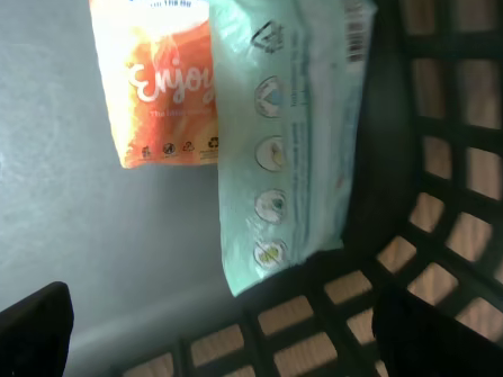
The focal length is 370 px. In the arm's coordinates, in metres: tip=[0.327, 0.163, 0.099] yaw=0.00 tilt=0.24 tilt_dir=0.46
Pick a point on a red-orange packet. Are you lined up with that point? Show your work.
Red-orange packet: pixel (149, 9)
Going straight down, the gripper lands at: (181, 190)
Gap right in the picture ~ -0.011 m
Gap up in the picture ~ 0.074 m
Picture right, in the arm's axes = (cos(yaw), sin(yaw)) = (cos(0.00), sin(0.00)) = (1.000, 0.000)
Picture up, in the arm's axes = (-sin(yaw), cos(yaw)) = (0.000, 1.000)
Move = gap right * picture right + gap up * picture up = -0.011 * (1.000, 0.000) + 0.074 * (0.000, 1.000) = (-0.011, 0.074) m
New position = tip + move = (0.327, 0.163) + (-0.011, 0.074) = (0.316, 0.237) m
Distance to move = sqrt((-0.011)**2 + 0.074**2) = 0.075 m
Lined up (within 0.02 m)? 0.075 >= 0.02, so no
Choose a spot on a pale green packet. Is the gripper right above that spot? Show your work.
Pale green packet: pixel (292, 17)
Going straight down, the gripper lands at: (181, 190)
Gap right in the picture ~ 0.033 m
Gap up in the picture ~ 0.072 m
Picture right, in the arm's axes = (cos(yaw), sin(yaw)) = (cos(0.00), sin(0.00)) = (1.000, 0.000)
Picture up, in the arm's axes = (-sin(yaw), cos(yaw)) = (0.000, 1.000)
Move = gap right * picture right + gap up * picture up = 0.033 * (1.000, 0.000) + 0.072 * (0.000, 1.000) = (0.033, 0.072) m
New position = tip + move = (0.327, 0.163) + (0.033, 0.072) = (0.360, 0.235) m
Distance to move = sqrt(0.033**2 + 0.072**2) = 0.079 m
Lined up (within 0.02 m)? 0.079 >= 0.02, so no
